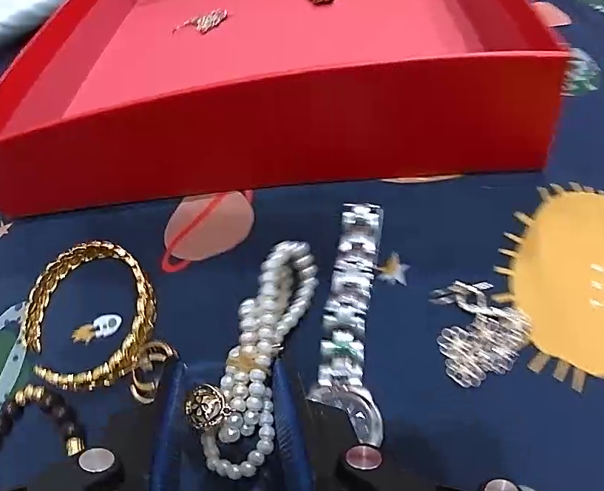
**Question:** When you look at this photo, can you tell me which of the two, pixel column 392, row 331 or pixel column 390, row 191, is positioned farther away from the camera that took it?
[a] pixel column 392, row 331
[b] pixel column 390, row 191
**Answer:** b

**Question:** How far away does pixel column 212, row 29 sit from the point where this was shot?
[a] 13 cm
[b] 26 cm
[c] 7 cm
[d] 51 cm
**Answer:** b

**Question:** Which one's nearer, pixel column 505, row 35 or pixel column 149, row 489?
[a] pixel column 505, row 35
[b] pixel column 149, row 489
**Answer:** b

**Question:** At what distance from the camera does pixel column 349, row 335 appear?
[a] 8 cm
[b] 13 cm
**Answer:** b

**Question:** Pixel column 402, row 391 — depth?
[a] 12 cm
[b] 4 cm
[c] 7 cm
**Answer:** a

